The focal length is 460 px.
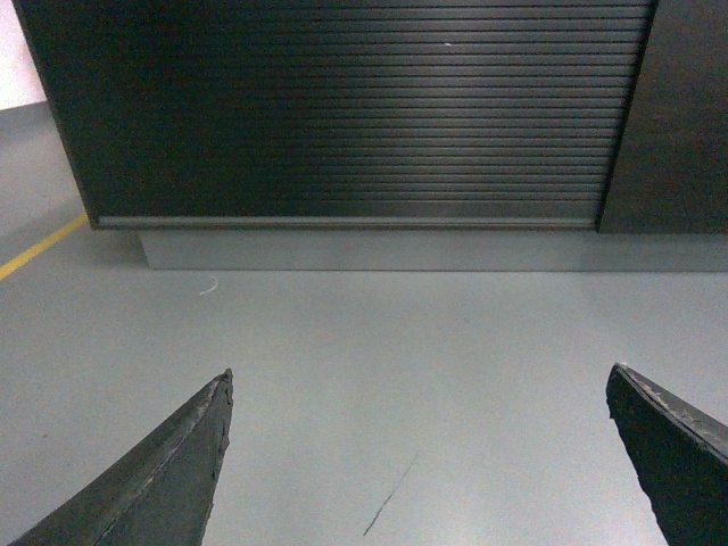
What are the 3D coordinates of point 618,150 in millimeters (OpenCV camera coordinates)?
(577, -315, 1089)

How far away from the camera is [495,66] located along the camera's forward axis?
3.296ft

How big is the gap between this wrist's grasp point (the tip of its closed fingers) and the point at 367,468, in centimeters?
71.3

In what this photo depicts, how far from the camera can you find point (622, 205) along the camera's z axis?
3.715 ft

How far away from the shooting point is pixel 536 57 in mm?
996

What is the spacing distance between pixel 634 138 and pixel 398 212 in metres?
0.57

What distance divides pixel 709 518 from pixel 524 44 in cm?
109.6

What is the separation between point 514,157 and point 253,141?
62.1 cm

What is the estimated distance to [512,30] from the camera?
0.97 m

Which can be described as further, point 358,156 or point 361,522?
point 358,156

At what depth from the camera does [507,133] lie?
1074mm

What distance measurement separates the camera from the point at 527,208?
1.16 m

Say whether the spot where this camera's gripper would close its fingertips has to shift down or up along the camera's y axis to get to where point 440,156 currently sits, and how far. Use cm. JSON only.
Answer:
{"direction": "up", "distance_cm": 32.5}

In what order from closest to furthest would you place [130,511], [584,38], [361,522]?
[130,511], [361,522], [584,38]

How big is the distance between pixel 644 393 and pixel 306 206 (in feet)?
3.67

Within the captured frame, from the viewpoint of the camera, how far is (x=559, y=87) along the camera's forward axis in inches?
40.51

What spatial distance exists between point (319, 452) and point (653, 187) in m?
0.99

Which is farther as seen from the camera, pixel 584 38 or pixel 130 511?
pixel 584 38

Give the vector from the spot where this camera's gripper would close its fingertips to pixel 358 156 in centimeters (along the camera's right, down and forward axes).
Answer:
(-4.5, -32.6, 99.5)

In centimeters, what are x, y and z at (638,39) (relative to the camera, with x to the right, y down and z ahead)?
(56.2, -52.1, 98.0)

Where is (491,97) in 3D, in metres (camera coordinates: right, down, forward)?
(0.266, -0.420, 1.037)

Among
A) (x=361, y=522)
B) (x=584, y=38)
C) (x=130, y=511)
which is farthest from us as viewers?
(x=584, y=38)

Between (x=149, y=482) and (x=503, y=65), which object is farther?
(x=503, y=65)

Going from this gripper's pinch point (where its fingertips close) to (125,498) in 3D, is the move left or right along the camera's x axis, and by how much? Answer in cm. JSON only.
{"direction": "left", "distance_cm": 4.5}

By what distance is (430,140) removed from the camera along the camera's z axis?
108.0cm

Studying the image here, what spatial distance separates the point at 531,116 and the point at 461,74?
0.19 metres

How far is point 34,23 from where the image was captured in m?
0.97
